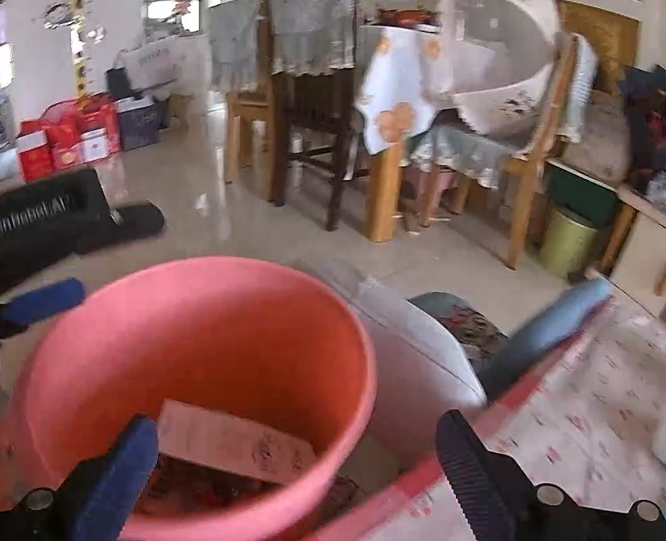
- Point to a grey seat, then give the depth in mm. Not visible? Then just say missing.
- x=417, y=363, 287 mm
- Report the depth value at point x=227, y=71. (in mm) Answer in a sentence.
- The distance from the camera to point x=227, y=71 is 1423 mm.
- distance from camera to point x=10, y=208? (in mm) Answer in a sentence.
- From the viewpoint of this photo, point x=10, y=208 is 83 mm away.
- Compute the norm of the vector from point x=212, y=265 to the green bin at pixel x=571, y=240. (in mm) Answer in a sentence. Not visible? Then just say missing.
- Going straight from point x=212, y=265 to the green bin at pixel x=571, y=240 covers 1400 mm.
